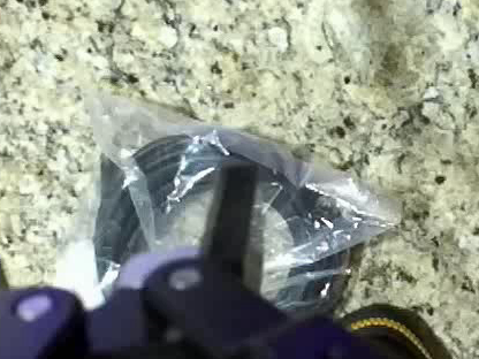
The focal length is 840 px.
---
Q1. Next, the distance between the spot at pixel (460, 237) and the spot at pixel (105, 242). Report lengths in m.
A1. ~0.188 metres

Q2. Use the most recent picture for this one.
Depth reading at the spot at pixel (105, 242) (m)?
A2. ~0.445 metres

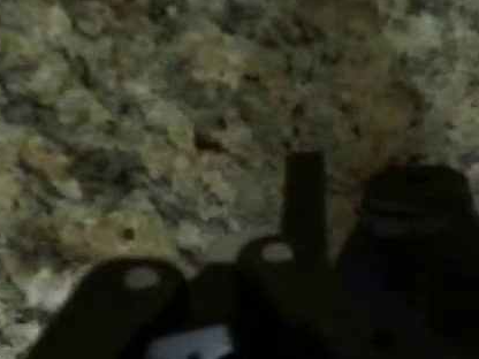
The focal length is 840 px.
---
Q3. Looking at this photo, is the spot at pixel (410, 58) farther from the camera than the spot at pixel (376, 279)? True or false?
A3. true

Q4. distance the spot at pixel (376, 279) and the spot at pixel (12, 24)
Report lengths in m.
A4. ~0.097 metres

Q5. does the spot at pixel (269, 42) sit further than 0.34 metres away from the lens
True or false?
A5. false

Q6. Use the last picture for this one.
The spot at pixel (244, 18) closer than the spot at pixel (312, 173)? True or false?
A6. false

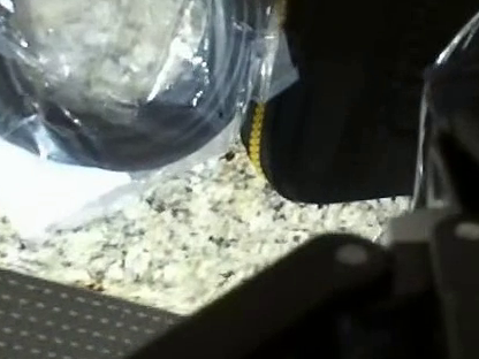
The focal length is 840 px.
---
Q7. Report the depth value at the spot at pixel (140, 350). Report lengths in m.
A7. ~0.103 metres

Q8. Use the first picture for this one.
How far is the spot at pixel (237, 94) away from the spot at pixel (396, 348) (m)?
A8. ~0.153 metres

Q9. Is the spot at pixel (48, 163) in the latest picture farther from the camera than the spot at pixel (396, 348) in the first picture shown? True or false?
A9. false

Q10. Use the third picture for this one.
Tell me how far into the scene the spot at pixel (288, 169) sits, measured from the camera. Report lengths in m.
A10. ~0.350 metres

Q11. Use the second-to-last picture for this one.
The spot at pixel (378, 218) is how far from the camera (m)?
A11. ~0.182 metres

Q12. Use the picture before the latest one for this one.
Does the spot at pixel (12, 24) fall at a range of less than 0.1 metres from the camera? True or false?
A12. false

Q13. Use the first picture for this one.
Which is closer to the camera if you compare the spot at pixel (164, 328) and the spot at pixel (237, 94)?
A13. the spot at pixel (164, 328)

